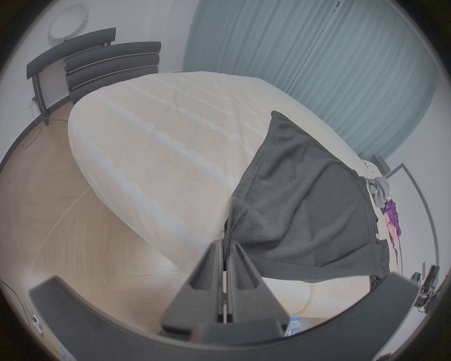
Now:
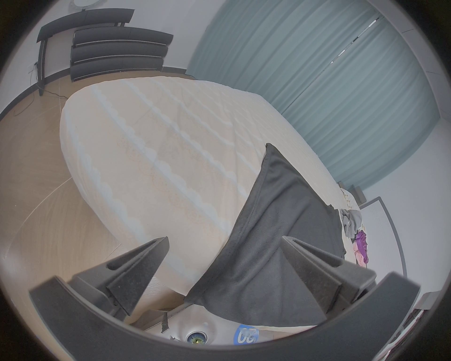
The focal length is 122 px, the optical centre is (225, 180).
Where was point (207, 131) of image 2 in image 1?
[205, 106]
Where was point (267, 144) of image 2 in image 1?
[272, 112]
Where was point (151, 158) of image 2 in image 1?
[150, 130]
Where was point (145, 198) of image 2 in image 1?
[144, 162]
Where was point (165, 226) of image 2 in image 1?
[164, 186]
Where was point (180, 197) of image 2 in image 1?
[180, 157]
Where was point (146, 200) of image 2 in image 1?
[144, 164]
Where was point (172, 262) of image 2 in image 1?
[172, 226]
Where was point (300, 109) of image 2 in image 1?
[303, 84]
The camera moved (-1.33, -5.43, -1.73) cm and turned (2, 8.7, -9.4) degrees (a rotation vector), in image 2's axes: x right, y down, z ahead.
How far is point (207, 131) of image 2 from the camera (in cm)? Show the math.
Same point in image 1: (205, 106)
Lens distortion: too large to triangulate
Depth by eye ≈ 25.0 cm
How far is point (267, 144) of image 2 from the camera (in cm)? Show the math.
Same point in image 1: (272, 112)
Lens distortion: too large to triangulate
Depth by eye ≈ 36.6 cm
